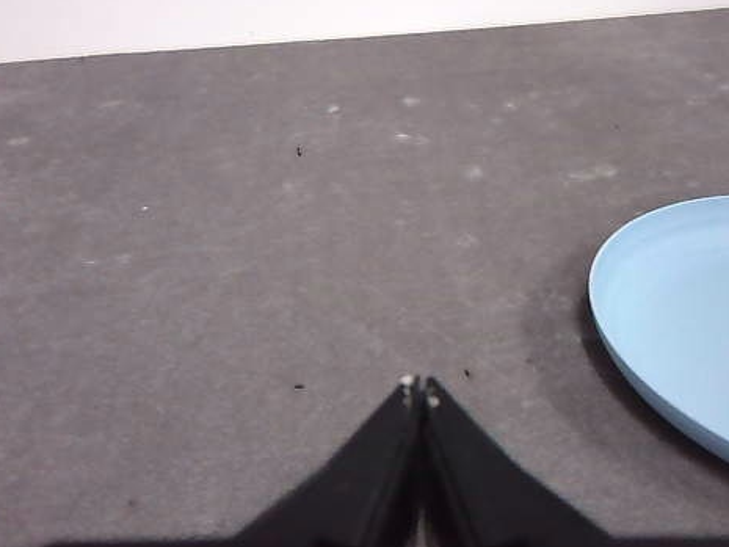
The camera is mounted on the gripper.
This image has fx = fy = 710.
camera depth of pixel 198,113: 0.586m
camera depth of pixel 554,43: 0.689m
camera depth of pixel 634,474: 0.256m
camera depth of pixel 10,151: 0.540m
camera depth of pixel 213,162: 0.504m
